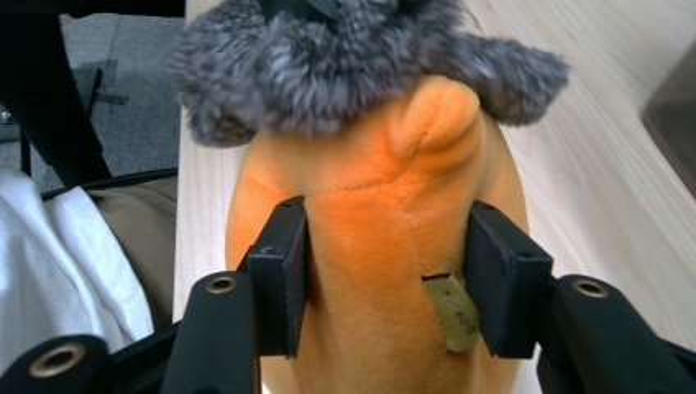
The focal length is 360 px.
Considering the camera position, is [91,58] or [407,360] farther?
[91,58]

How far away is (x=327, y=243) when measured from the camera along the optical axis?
8.3 cm

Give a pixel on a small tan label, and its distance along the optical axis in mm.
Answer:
(455, 316), 83 mm

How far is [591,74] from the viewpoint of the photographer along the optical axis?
300 millimetres

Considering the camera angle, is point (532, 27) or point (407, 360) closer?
point (407, 360)

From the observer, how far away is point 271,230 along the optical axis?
0.078m

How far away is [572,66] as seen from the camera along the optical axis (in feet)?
1.000

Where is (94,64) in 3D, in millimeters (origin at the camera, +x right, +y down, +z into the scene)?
(-935, -487, 1307)

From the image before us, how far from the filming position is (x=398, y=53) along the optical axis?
0.076m

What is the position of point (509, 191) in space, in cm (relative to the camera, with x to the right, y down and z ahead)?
(5.0, -0.2, 11.0)

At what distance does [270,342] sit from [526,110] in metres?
0.102

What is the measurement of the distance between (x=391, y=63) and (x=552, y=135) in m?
0.234

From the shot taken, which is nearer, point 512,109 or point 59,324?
point 512,109

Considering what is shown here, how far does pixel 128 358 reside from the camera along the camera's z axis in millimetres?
60

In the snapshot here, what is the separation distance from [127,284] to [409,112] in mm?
261

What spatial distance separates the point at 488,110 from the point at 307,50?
67 millimetres

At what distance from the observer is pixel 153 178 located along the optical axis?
0.441 metres

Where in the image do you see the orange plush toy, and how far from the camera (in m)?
(378, 204), 0.094 m

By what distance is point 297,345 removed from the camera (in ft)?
0.254
